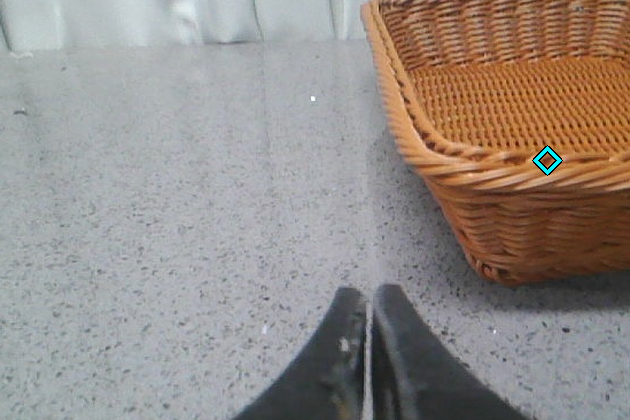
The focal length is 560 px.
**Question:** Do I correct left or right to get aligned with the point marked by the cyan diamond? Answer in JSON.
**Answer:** {"answer": "right"}

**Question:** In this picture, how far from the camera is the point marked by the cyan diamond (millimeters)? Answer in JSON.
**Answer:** {"answer_mm": 185}

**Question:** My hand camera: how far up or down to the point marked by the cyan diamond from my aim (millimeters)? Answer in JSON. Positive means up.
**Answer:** {"up_mm": 17}

